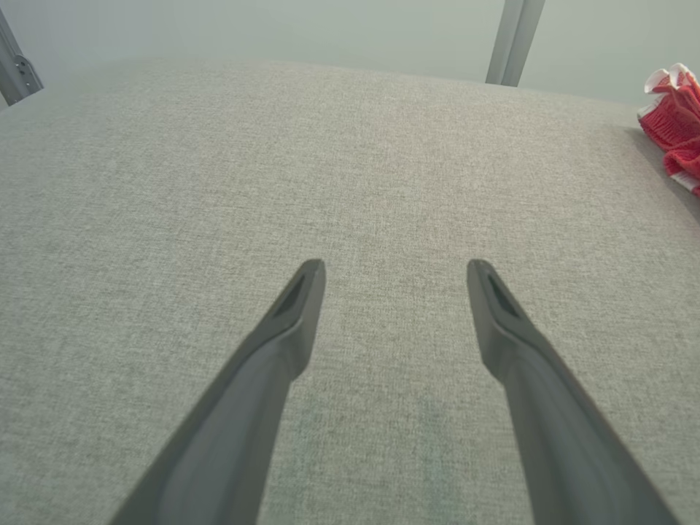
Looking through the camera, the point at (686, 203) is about 0.22 metres away.
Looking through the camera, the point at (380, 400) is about 0.14 metres away.
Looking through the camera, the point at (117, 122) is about 0.27 metres away.
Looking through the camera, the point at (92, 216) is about 0.21 metres away.
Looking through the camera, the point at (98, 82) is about 0.33 metres away.
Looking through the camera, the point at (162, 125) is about 0.27 metres away.
